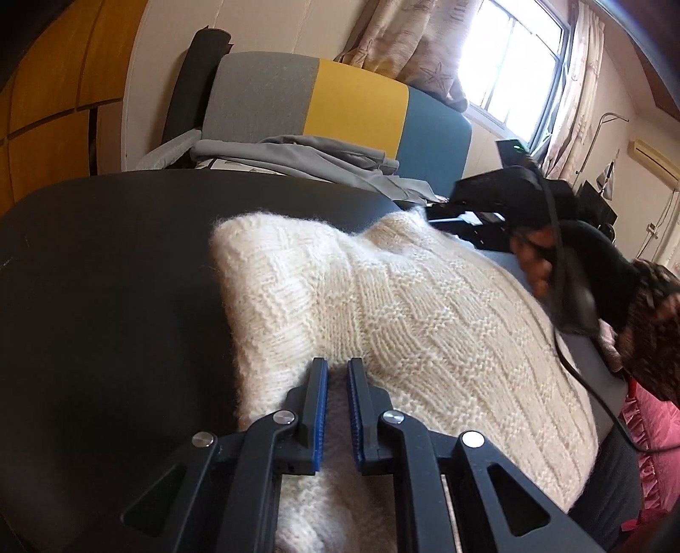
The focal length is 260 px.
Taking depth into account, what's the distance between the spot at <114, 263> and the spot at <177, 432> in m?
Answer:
around 0.175 m
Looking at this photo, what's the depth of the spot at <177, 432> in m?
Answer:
around 0.106 m
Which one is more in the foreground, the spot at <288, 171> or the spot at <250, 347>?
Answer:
the spot at <250, 347>
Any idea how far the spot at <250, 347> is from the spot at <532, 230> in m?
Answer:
around 0.248 m
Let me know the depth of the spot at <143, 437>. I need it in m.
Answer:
around 0.097 m
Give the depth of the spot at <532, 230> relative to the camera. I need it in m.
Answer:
around 0.186 m
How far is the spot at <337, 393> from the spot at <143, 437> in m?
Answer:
around 0.110 m
